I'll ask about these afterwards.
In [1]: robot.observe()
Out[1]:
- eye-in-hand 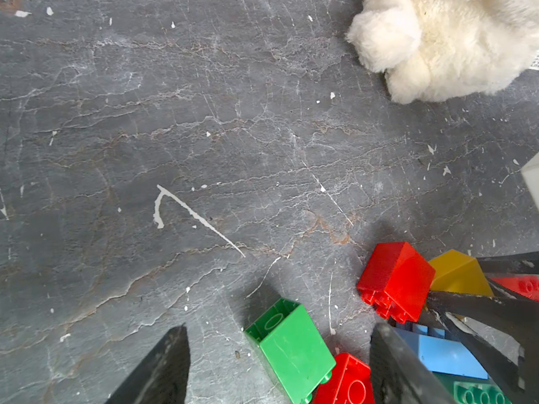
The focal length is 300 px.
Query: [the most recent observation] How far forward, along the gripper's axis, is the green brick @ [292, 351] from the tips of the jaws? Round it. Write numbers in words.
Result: Four centimetres.
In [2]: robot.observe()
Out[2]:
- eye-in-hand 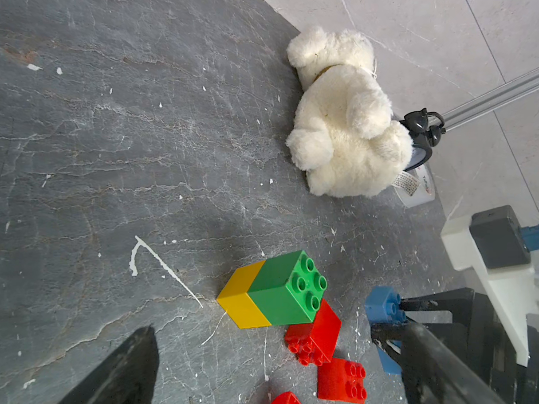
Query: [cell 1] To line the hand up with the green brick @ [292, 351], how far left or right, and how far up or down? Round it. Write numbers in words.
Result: One centimetre to the right, seven centimetres down.
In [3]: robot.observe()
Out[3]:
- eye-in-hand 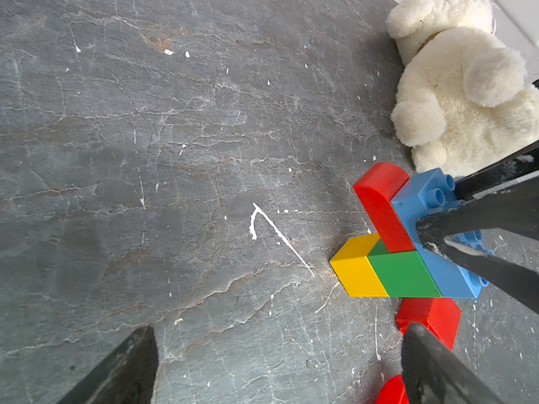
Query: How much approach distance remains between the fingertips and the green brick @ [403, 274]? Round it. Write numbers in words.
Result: Eight centimetres.
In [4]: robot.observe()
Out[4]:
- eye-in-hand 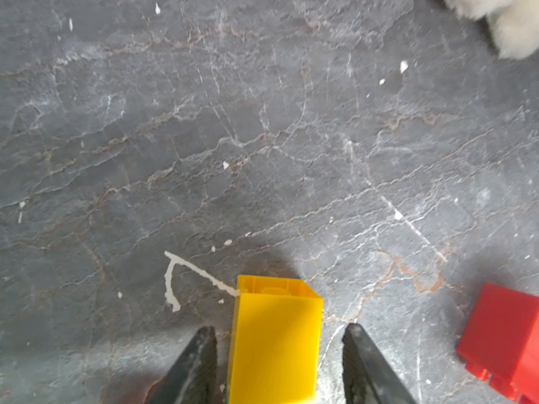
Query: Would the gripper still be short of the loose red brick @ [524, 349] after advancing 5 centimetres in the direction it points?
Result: No.
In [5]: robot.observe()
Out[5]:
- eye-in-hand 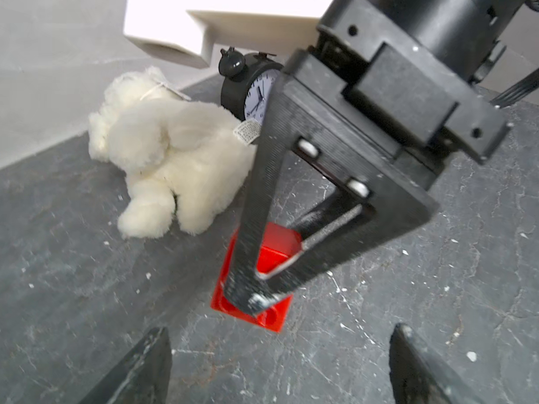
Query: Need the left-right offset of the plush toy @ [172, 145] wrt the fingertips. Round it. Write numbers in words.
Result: Ten centimetres to the left.
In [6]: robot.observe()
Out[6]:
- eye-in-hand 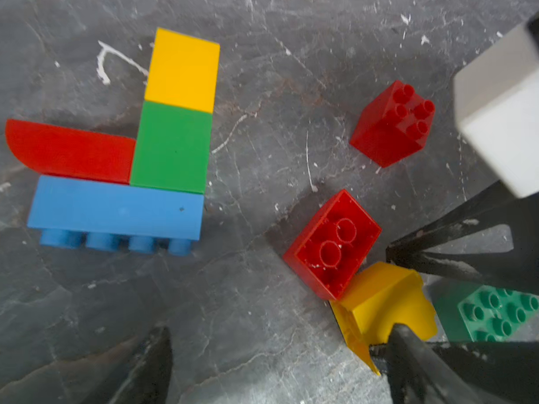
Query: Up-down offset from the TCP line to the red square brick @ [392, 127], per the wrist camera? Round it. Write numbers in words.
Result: Three centimetres up.
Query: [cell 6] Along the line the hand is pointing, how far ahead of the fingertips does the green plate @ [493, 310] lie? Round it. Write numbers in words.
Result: Seven centimetres.
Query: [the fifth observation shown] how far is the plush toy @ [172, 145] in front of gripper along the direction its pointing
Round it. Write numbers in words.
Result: Twenty-one centimetres.
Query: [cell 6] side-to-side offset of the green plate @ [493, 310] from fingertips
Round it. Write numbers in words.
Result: Thirteen centimetres to the right.
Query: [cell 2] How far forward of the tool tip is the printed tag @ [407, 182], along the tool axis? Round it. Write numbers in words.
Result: Twenty-seven centimetres.
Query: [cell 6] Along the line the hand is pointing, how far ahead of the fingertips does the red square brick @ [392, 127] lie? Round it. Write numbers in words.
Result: Eleven centimetres.
